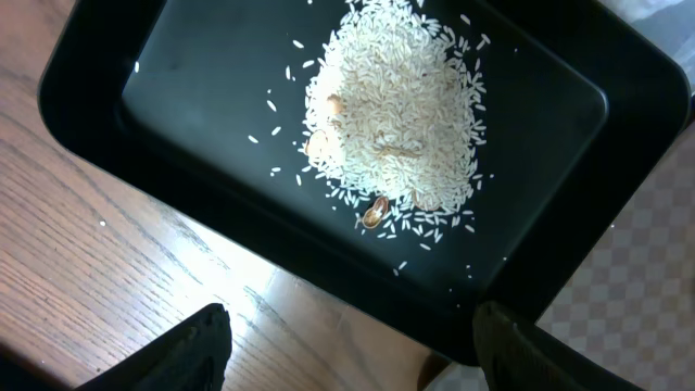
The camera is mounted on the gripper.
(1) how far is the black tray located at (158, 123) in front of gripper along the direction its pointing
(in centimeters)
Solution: 12.5
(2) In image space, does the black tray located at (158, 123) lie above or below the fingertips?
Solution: above
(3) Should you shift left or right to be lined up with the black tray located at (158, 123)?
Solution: left
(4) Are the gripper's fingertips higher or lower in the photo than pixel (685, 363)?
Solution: higher
